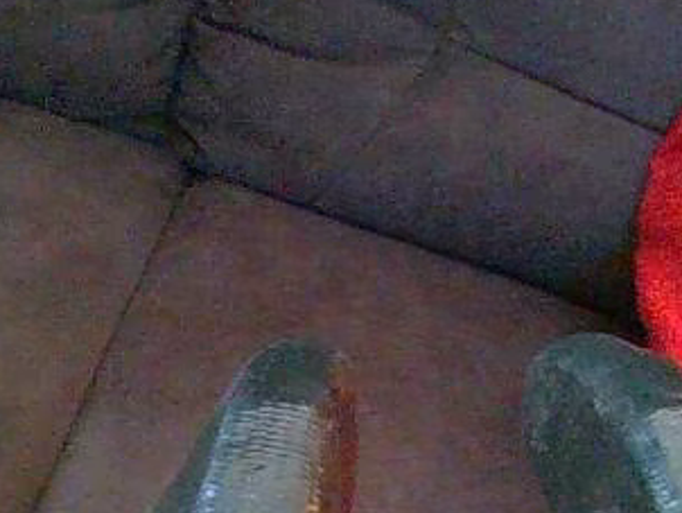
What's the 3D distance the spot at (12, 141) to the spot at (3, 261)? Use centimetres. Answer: Best guess: 9.9cm.
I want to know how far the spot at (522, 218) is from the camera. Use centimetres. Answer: 55.2cm from the camera.
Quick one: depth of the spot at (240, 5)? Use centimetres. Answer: 53.9cm from the camera.
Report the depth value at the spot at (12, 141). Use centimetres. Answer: Depth: 50.7cm.
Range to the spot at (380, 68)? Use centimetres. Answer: About 54.0cm from the camera.
